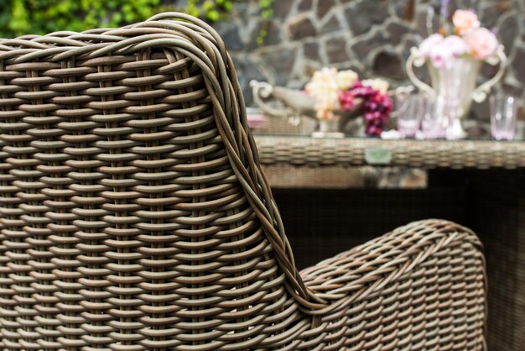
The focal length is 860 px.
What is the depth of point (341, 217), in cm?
211.6
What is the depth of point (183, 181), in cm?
116.4
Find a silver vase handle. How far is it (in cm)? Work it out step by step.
Location: (496, 78)
Edges: (477, 102), (504, 49)
Span in the image = √((504 − 477)² + (102 − 49)²) = 59 px
Real span ≈ 15.5 cm
Depth = focal length × real span / span in the image = 860 × 15.5 / 59 = 225.9 cm
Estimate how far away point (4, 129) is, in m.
1.183
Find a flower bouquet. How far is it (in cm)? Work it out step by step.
Location: (457, 65)
Edges: (447, 138), (464, 10)
Span in the image = √((464 − 447)² + (138 − 10)²) = 129 px
Real span ≈ 31.9 cm
Depth = focal length × real span / span in the image = 860 × 31.9 / 129 = 212.7 cm
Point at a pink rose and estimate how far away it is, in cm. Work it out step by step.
Location: (481, 43)
Edges: (469, 32), (493, 53)
Span in the image = √((493 − 469)² + (53 − 32)²) = 32 px
Real span ≈ 7.9 cm
Depth = focal length × real span / span in the image = 860 × 7.9 / 32 = 212.3 cm
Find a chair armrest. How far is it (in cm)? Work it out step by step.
Location: (402, 264)
Edges: (303, 278), (482, 256)
Span in the image = √((482 − 303)² + (278 − 256)²) = 180 px
Real span ≈ 28.4 cm
Depth = focal length × real span / span in the image = 860 × 28.4 / 180 = 135.7 cm
